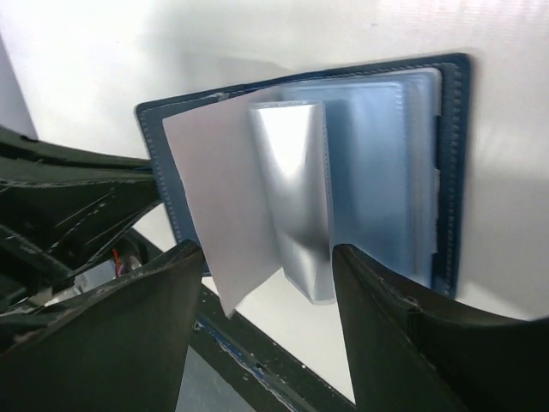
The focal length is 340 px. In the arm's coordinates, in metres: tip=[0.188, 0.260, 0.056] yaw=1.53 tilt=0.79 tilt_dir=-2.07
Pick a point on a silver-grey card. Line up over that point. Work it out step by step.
Silver-grey card: pixel (296, 197)
Spot straight below the gripper: (284, 237)
Error right in the picture ≈ 0.006 m
Error up in the picture ≈ 0.023 m
Picture right, in the arm's axes = (cos(yaw), sin(yaw)) = (cos(1.53), sin(1.53)) = (0.041, 0.999)
Picture up, in the arm's axes = (-sin(yaw), cos(yaw)) = (-0.999, 0.041)
Move = error right × picture right + error up × picture up = 0.006 × (0.041, 0.999) + 0.023 × (-0.999, 0.041) = (-0.023, 0.007) m
New position = tip + move = (0.188, 0.260) + (-0.023, 0.007) = (0.165, 0.267) m
Distance to move = √((-0.023)² + 0.007²) = 0.024 m
Lined up to begin with (within 0.02 m)? 0.024 ≥ 0.02, so no
